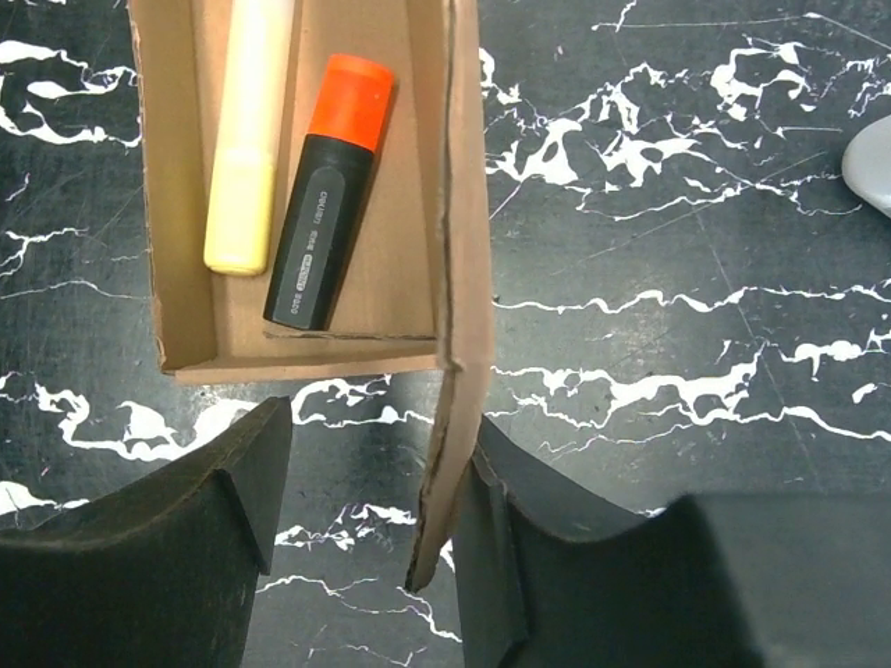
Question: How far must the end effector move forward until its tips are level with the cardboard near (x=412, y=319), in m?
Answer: 0.08 meters

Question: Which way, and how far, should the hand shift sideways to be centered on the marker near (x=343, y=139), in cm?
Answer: 1 centimeter to the left

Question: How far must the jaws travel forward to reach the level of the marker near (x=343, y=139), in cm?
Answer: 12 centimeters

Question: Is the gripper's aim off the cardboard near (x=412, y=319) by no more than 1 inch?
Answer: nope

